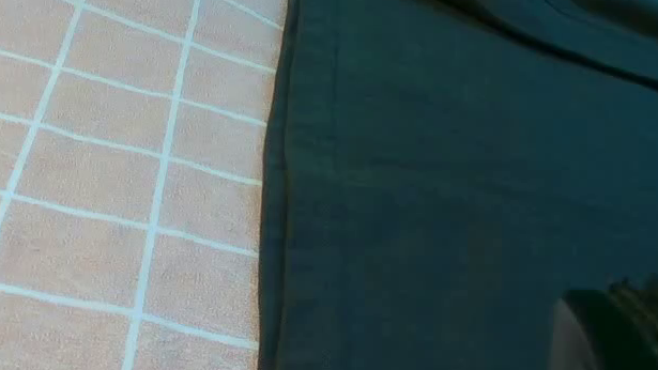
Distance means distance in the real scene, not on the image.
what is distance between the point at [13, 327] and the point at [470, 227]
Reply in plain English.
Straight-line distance, the point at [13, 327] to the point at [470, 227]: 7.2 inches.
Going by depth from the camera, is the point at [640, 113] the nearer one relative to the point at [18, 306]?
no
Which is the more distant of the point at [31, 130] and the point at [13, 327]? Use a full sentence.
Of the pair the point at [31, 130] and the point at [13, 327], the one farther out is the point at [31, 130].
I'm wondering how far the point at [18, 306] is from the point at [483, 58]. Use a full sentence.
The 3D distance between the point at [483, 58] and the point at [18, 306] comes to 11.6 inches.
